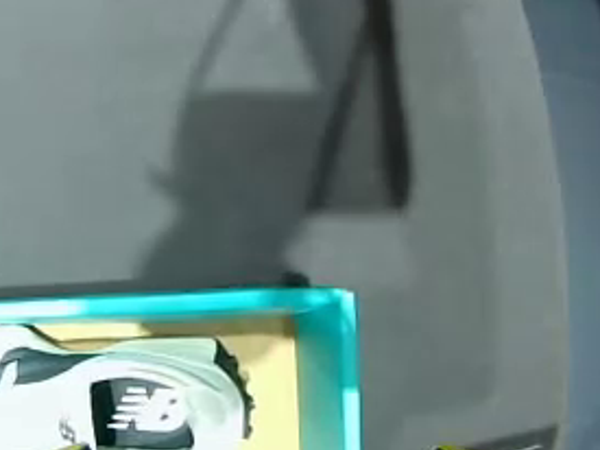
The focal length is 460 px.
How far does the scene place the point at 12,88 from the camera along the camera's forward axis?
0.34m

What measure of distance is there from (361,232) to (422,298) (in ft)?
0.26

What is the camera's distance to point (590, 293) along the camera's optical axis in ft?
4.23

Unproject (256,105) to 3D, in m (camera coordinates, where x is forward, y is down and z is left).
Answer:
(0.379, -0.100, 0.036)

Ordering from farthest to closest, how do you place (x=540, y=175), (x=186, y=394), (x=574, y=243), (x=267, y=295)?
1. (x=574, y=243)
2. (x=540, y=175)
3. (x=186, y=394)
4. (x=267, y=295)

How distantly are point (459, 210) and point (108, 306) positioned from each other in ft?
1.02

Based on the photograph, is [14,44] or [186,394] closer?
[186,394]

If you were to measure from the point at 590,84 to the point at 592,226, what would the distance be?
54.0 cm

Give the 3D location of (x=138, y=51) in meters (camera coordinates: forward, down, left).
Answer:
(0.367, -0.155, 0.138)

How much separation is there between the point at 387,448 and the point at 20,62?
47.8 cm

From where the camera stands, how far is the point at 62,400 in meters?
0.23

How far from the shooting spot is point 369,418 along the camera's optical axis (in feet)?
1.19

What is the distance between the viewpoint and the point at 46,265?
33.1cm

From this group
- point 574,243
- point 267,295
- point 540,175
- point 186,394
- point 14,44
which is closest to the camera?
point 267,295

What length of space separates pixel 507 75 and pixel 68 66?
1.389 feet

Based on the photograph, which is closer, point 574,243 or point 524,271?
point 524,271

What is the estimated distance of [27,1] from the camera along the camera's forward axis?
355mm

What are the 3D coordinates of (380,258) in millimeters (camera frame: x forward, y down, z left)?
(381, 27, -67)

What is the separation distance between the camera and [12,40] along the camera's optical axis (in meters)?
0.35

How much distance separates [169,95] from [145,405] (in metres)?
0.25

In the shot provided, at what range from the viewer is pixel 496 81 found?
43.0 centimetres

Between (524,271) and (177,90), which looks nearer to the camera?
(177,90)

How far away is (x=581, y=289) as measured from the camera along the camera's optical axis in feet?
4.21
